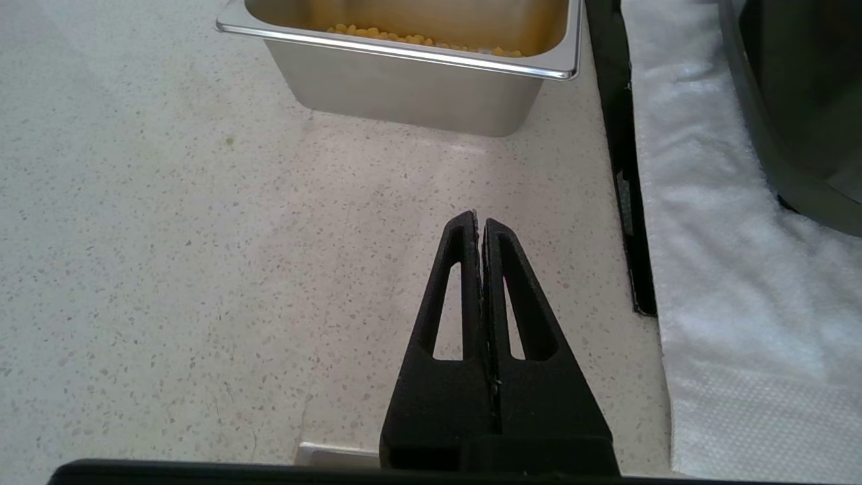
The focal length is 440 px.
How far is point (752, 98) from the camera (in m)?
0.291
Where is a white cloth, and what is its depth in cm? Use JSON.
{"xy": [758, 271], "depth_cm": 27.4}
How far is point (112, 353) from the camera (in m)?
0.263
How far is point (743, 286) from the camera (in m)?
0.270
